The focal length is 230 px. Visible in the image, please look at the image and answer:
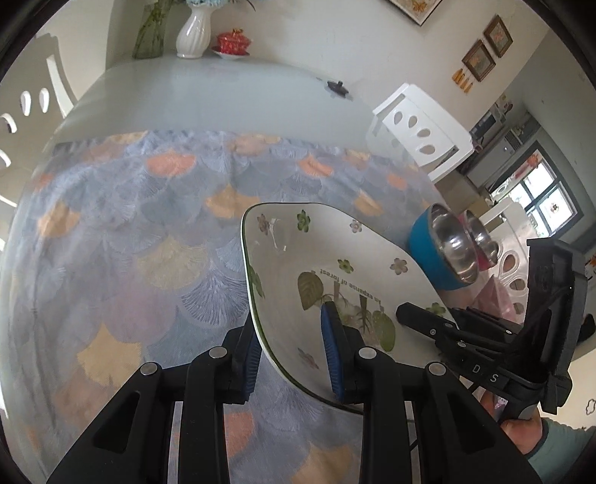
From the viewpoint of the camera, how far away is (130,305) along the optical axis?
5.36 inches

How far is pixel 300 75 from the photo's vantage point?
23.78 inches

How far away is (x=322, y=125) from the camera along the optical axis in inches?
16.57

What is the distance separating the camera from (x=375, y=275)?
8.17 inches

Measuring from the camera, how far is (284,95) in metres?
0.450

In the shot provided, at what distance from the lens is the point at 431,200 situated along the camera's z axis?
0.449 metres

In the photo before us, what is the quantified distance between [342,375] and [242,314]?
0.386ft

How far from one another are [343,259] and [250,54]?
74.5 cm

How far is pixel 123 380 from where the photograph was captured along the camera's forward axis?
0.105m

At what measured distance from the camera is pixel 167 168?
0.712 ft

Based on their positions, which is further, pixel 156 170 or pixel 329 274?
pixel 156 170

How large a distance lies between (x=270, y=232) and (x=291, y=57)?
779 mm

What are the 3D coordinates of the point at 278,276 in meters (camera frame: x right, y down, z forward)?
(-0.012, 0.021, 0.143)

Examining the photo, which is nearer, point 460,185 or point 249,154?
point 249,154

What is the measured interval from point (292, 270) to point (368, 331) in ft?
0.248

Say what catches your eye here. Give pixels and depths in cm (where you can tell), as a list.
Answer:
- white square plate (326,261): 18.7 cm
- glass table (220,94)

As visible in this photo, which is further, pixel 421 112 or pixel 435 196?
pixel 421 112

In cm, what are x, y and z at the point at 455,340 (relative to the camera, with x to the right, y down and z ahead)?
(11.2, 6.8, 12.7)
